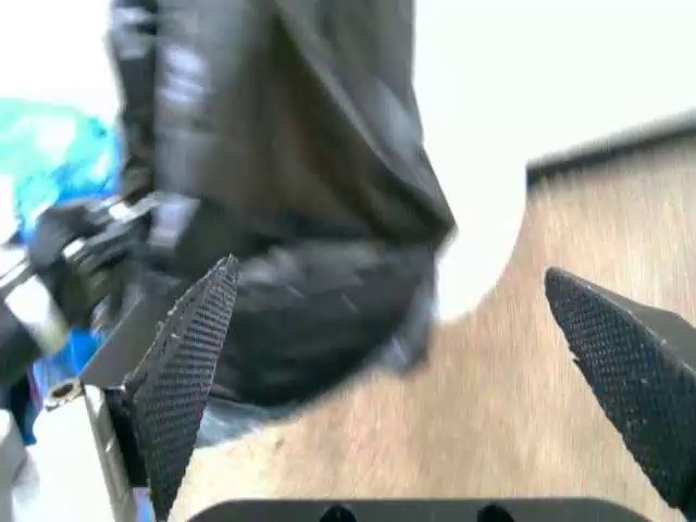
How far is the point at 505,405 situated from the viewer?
514 millimetres

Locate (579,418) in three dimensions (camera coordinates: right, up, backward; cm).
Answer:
(32.7, -15.9, -47.6)

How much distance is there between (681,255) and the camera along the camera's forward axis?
1.771 feet

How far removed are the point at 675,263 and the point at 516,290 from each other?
24.2 cm

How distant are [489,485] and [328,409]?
0.260 meters

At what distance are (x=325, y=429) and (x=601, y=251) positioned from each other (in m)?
0.510

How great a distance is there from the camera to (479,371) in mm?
550

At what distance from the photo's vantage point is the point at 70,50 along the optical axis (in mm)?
623

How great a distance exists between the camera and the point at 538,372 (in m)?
0.522

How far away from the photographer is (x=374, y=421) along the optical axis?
56.4cm

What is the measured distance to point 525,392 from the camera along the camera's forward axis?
51.5 cm

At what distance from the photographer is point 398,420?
553 millimetres

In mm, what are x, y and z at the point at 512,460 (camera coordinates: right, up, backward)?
(234, -201, -475)

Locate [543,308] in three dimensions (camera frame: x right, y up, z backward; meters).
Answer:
(0.328, -0.054, -0.566)

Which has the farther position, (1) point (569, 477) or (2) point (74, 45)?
(2) point (74, 45)

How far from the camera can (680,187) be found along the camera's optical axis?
48.4cm

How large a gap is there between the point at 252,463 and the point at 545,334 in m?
0.502

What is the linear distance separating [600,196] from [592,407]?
0.769ft

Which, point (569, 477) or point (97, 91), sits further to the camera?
point (97, 91)

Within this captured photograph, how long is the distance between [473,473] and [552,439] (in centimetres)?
11.3
